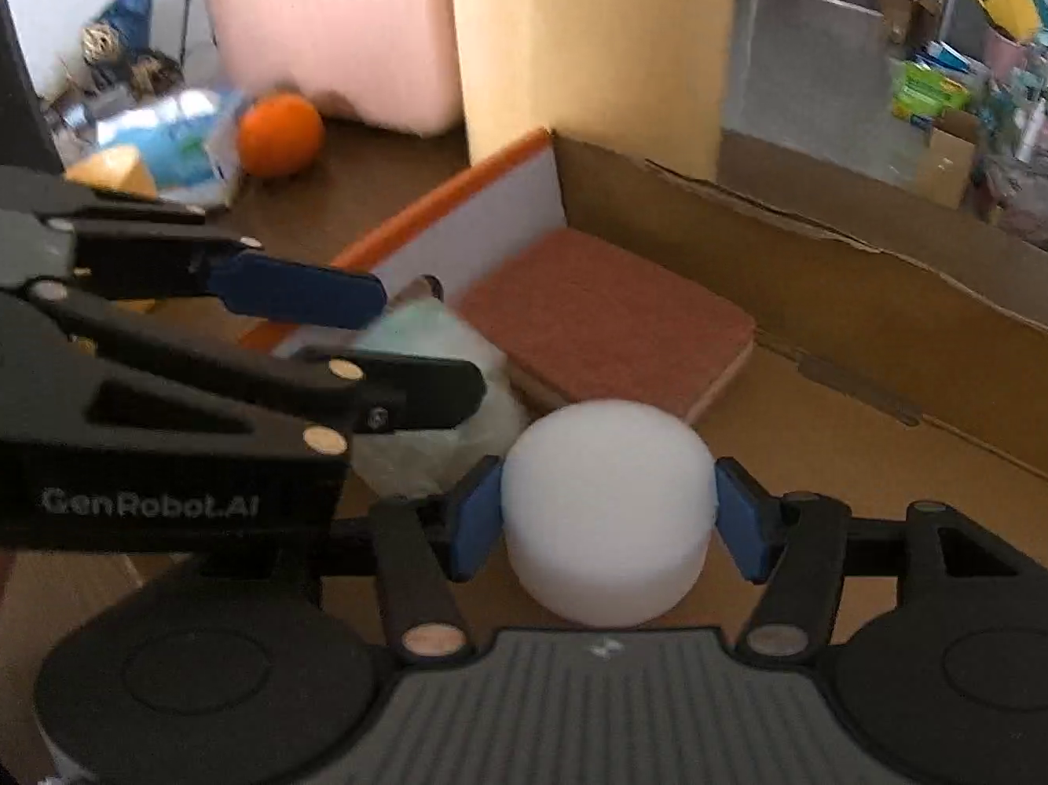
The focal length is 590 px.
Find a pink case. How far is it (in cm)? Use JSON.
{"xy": [330, 0], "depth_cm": 31.0}
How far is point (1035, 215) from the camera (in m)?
1.460
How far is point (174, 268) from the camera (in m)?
0.128
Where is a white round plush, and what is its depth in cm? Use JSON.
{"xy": [609, 489], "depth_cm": 13.8}
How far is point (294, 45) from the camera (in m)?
0.351
